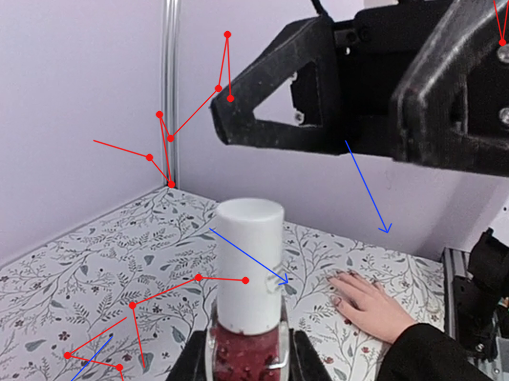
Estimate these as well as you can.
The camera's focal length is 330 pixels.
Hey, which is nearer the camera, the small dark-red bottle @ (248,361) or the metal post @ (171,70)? the small dark-red bottle
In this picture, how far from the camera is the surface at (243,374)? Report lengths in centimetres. 6.7 centimetres
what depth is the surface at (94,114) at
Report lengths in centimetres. 62.9 centimetres
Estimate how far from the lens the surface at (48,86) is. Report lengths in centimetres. 51.0 centimetres
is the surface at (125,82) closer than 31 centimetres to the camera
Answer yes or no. no
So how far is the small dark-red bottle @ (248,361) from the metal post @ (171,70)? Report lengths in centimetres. 82.6 centimetres
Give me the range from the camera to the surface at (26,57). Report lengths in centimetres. 44.7 centimetres
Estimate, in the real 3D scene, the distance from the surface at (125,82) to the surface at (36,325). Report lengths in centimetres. 54.9 centimetres
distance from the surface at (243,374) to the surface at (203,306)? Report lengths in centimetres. 41.9 centimetres
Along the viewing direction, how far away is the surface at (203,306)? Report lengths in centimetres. 45.8 centimetres
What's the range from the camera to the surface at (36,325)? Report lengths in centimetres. 36.7 centimetres
